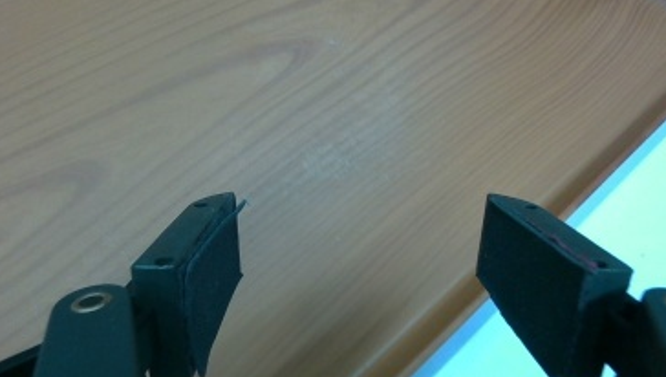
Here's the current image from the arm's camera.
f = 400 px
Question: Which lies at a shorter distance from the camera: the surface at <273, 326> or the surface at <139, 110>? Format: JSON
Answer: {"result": "surface at <273, 326>"}

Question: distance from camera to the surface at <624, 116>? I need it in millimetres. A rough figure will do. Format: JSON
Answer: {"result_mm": 179}

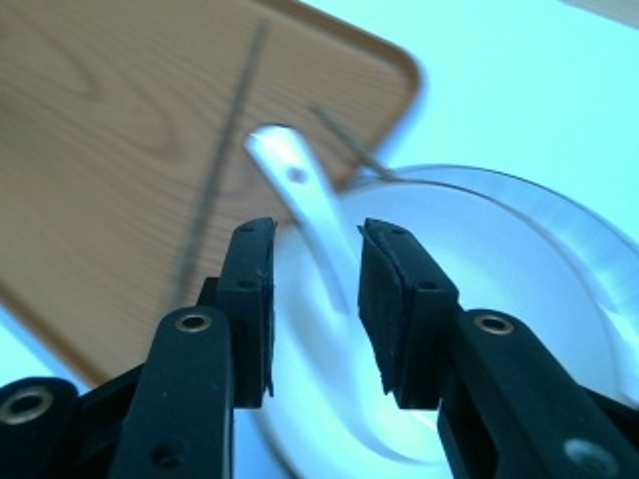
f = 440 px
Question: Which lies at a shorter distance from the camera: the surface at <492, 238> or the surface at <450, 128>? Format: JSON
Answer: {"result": "surface at <492, 238>"}

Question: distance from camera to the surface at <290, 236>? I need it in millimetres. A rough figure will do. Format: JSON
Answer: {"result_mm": 150}

